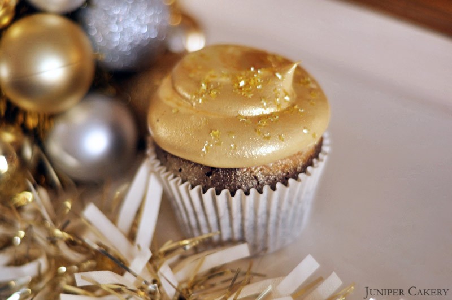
Straight-line distance, the cupcake at pixel 239,144 to the white paper cupcake liner at pixel 242,208? -> 0.030 metres
I need to know which is nearer the camera, the surface at 398,132 or the gold frosting swirl. -> The gold frosting swirl
Does the gap between the lens and the white paper cupcake liner exceed 0.1 metres? -> Yes
What's the camera depth reading for the cupcake? -> 0.231 metres
